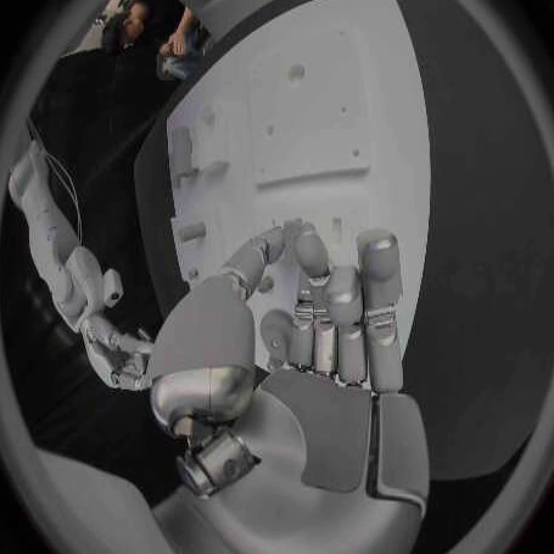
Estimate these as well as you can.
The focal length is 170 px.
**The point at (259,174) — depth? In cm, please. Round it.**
About 16 centimetres.

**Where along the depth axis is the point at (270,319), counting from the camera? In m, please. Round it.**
About 0.20 metres.

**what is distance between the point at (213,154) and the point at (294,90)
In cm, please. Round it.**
About 11 centimetres.

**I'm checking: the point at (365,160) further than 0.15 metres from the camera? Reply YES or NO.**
NO.

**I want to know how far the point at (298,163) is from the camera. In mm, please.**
About 133 millimetres.

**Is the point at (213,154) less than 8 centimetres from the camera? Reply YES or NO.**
NO.

